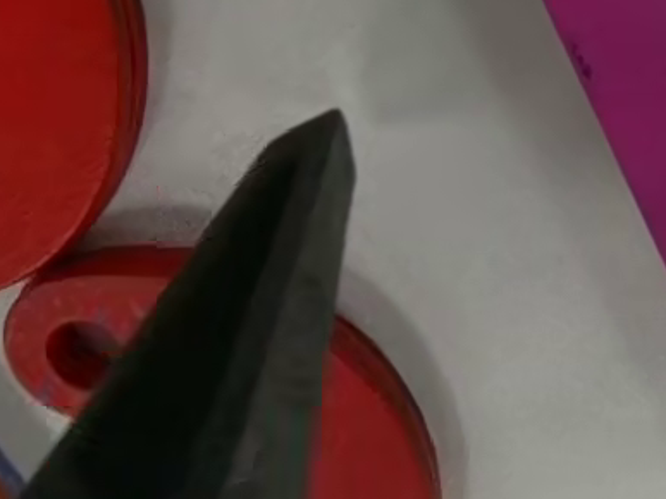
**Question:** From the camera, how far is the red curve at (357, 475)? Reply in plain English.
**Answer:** The camera sees the red curve at (357, 475) at a depth of 14.6 centimeters.

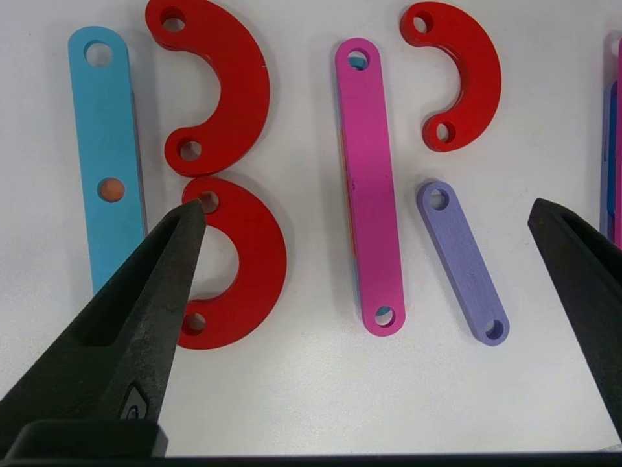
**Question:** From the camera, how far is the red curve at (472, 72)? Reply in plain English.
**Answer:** The camera sees the red curve at (472, 72) at a depth of 19.2 centimeters.

